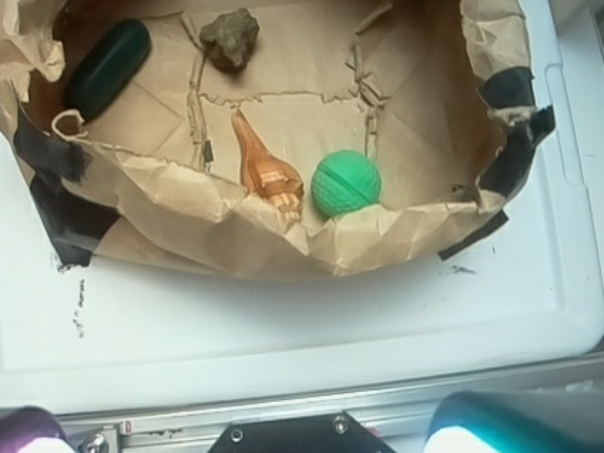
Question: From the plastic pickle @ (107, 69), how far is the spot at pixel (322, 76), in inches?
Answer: 5 in

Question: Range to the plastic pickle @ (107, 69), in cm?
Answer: 28 cm

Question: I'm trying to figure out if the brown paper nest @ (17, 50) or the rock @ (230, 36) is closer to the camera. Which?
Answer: the brown paper nest

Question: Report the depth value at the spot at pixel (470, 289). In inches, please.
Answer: 12 in

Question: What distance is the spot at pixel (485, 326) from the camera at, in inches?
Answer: 12 in

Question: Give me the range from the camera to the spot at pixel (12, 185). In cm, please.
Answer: 29 cm

